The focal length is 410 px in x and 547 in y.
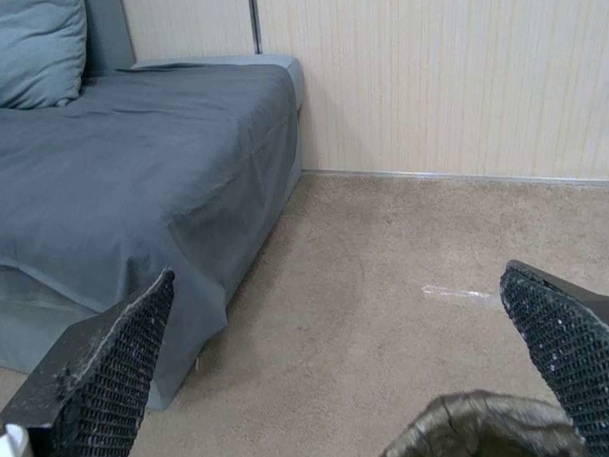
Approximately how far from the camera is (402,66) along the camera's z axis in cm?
112.4

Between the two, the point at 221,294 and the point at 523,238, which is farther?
the point at 523,238

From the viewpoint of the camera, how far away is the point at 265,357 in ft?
2.58

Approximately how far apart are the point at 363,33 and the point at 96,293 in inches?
33.45

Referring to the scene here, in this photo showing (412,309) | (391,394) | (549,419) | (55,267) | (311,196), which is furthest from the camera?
(311,196)

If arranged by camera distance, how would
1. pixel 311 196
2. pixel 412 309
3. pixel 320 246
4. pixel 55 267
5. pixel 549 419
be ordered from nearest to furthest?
pixel 549 419 < pixel 55 267 < pixel 412 309 < pixel 320 246 < pixel 311 196

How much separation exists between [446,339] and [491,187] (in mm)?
505

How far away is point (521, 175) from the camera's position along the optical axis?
3.727 feet

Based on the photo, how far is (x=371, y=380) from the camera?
71.9 cm

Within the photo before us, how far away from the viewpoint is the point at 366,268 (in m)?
0.94

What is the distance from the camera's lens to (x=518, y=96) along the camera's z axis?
106.2 centimetres

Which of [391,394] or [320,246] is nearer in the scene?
[391,394]

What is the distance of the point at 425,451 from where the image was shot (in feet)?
1.09

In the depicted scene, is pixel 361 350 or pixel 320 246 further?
pixel 320 246

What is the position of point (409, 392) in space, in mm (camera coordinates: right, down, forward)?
(180, 211, 694)

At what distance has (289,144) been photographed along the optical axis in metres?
1.06

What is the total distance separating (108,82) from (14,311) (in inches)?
22.60

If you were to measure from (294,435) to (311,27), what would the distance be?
84.4 cm

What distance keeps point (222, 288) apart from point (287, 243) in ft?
1.19

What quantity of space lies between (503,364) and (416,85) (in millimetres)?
640

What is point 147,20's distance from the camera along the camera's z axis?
130.7 centimetres

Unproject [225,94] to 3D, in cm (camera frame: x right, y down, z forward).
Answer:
(-17.8, -22.6, 92.8)

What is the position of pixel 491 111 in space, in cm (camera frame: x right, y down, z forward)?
(50.1, -23.5, 109.8)
